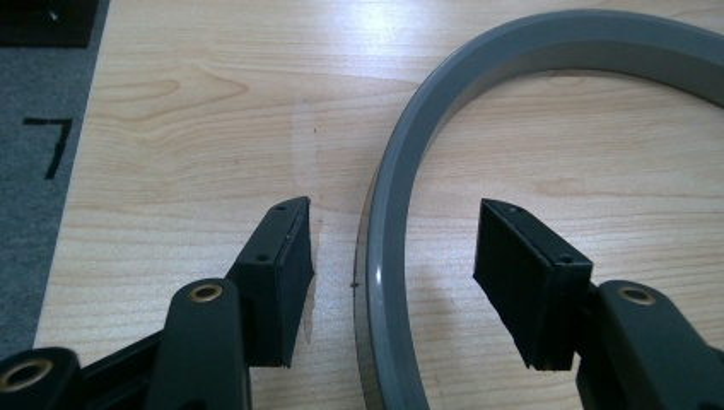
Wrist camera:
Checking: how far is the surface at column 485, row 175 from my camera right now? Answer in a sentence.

I'd say 0.143 metres.

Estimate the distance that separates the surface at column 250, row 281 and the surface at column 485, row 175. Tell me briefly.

Best guess: 0.104 metres.

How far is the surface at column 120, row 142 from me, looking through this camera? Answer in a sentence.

It's roughly 0.127 metres from the lens.

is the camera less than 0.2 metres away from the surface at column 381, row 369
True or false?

true

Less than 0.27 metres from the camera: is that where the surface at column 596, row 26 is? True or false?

true

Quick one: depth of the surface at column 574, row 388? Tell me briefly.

About 0.110 metres from the camera.

